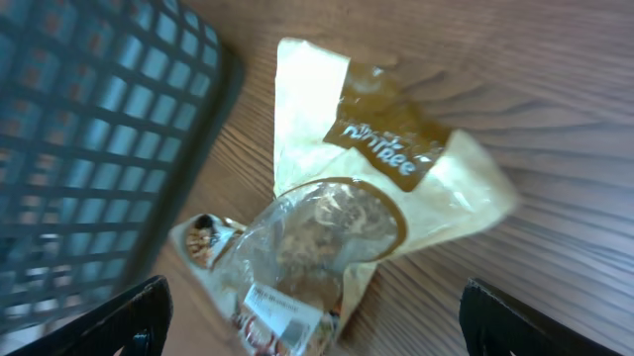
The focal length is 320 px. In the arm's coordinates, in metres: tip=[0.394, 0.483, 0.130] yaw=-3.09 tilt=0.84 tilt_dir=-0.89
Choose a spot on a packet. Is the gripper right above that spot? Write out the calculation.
Packet: at (392, 187)
Going straight down, the gripper lands at: (431, 269)
Offset right in the picture ≈ -0.005 m
Offset up in the picture ≈ 0.046 m
Picture right, in the arm's axes = (cos(yaw), sin(yaw)) = (cos(-3.09), sin(-3.09)) = (-0.999, -0.052)
Picture up, in the arm's axes = (-sin(yaw), cos(yaw)) = (0.052, -0.999)
Move = offset right · picture right + offset up · picture up = -0.005 · (-0.999, -0.052) + 0.046 · (0.052, -0.999) = (0.007, -0.046) m
New position = tip + move = (0.394, 0.483) + (0.007, -0.046) = (0.401, 0.437) m
Distance to move = √(0.007² + (-0.046)²) = 0.047 m
Lined up (within 0.02 m)? 0.047 ≥ 0.02, so no
